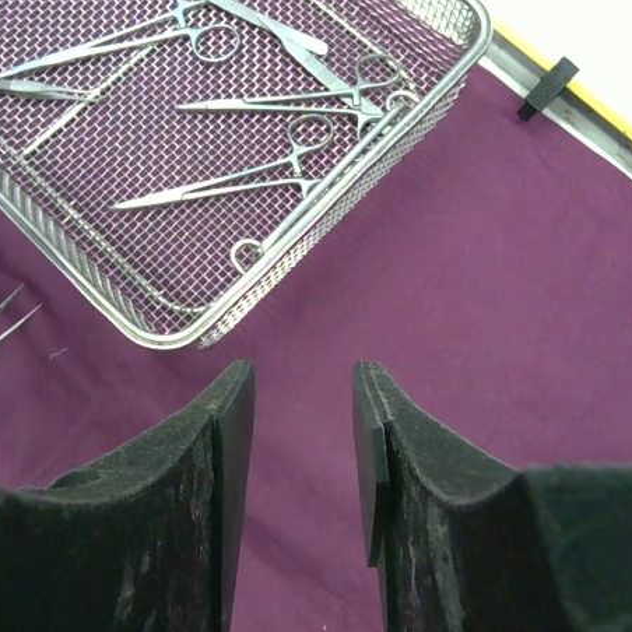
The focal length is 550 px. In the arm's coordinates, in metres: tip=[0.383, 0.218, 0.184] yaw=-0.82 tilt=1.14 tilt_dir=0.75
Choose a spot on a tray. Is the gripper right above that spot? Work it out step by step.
Tray: pixel (165, 271)
Where the gripper would land: (310, 412)
Gap right in the picture ≈ -0.084 m
Gap up in the picture ≈ 0.081 m
Picture right, in the arm's axes = (cos(yaw), sin(yaw)) = (cos(-0.82), sin(-0.82)) = (0.682, -0.731)
Picture up, in the arm's axes = (-sin(yaw), cos(yaw)) = (0.731, 0.682)
Move = gap right * picture right + gap up * picture up = -0.084 * (0.682, -0.731) + 0.081 * (0.731, 0.682) = (0.002, 0.117) m
Goal = tip + move = (0.383, 0.218) + (0.002, 0.117) = (0.385, 0.335) m
Distance to move = sqrt(0.002^2 + 0.117^2) = 0.117 m
Lined up (within 0.02 m)? 0.117 >= 0.02, so no
